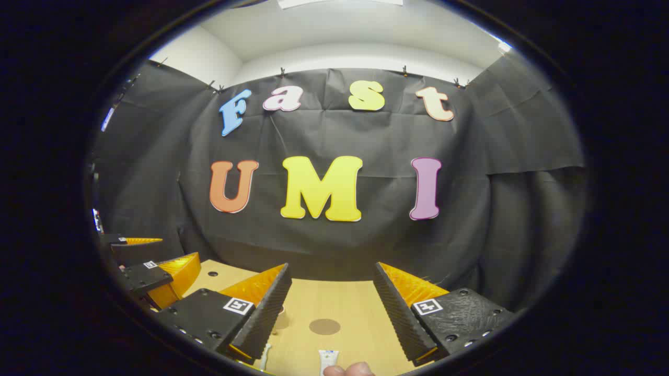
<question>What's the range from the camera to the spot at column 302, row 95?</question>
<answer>0.777 metres or so.</answer>
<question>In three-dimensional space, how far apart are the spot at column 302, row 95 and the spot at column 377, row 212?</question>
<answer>About 0.821 metres.</answer>
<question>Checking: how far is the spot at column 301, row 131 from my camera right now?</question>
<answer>The depth is 0.765 metres.</answer>
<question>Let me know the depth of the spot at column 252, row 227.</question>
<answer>0.776 metres from the camera.</answer>
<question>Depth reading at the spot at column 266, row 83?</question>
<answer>Depth: 0.788 metres.</answer>
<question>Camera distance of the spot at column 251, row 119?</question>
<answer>Around 0.787 metres.</answer>
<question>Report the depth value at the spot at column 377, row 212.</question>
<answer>Roughly 0.724 metres.</answer>
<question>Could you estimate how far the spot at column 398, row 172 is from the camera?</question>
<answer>Estimated at 0.721 metres.</answer>
